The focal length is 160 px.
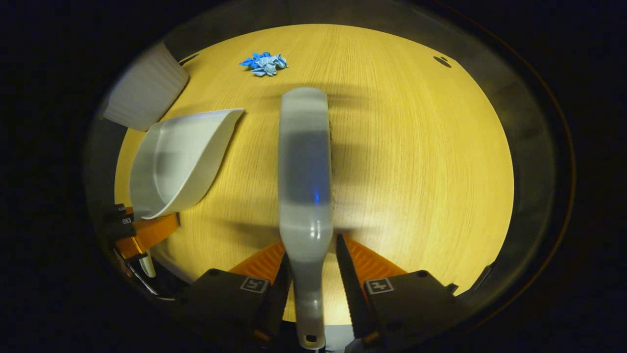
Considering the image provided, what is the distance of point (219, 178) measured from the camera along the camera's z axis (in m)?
0.164

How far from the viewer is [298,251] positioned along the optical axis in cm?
10.0

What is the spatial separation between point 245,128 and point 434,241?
287 millimetres

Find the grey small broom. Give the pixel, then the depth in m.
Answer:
[303,162], 0.105 m

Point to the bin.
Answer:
(144, 93)

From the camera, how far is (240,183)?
16.3 cm

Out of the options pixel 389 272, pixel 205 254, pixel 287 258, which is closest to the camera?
pixel 389 272

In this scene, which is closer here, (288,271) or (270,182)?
(288,271)

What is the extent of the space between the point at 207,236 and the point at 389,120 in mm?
285

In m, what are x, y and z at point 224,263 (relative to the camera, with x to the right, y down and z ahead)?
(-0.117, 0.121, 0.151)

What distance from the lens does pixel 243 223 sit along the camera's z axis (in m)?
0.156

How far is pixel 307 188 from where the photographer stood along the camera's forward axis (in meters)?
0.103

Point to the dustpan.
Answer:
(176, 157)

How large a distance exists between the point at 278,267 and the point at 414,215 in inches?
5.92

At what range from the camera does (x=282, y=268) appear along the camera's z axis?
0.299 feet

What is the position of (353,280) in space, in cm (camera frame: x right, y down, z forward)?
(2.4, 6.8, 7.4)

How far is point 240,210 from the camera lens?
6.24 inches

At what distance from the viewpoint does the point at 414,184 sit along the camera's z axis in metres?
0.151

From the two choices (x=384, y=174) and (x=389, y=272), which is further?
(x=384, y=174)

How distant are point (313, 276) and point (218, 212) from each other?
0.135 m
